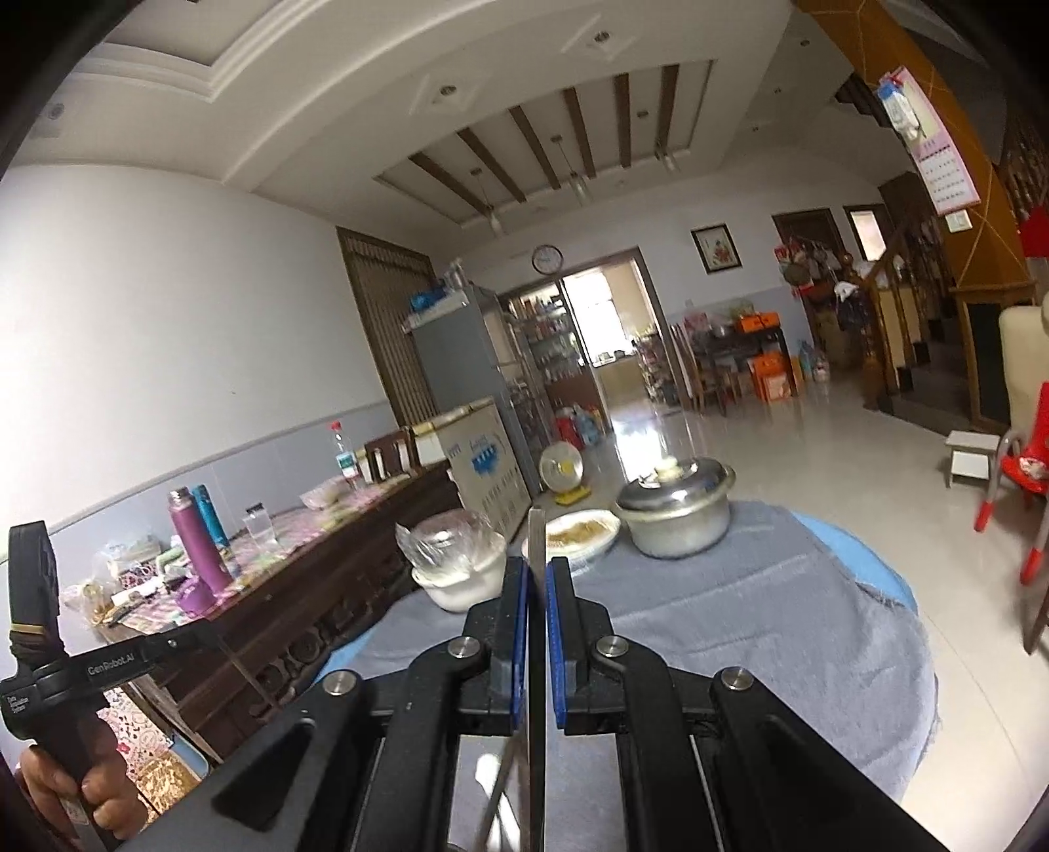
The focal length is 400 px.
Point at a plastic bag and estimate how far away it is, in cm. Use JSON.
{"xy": [457, 542], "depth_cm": 65.8}
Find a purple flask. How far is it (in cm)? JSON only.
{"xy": [187, 531], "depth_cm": 51.0}
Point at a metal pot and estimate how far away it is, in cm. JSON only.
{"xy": [675, 510], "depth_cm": 57.2}
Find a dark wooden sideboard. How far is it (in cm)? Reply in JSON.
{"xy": [336, 587], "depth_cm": 68.4}
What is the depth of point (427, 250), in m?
3.877
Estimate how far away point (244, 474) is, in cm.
146.6
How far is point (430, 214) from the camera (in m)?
3.181
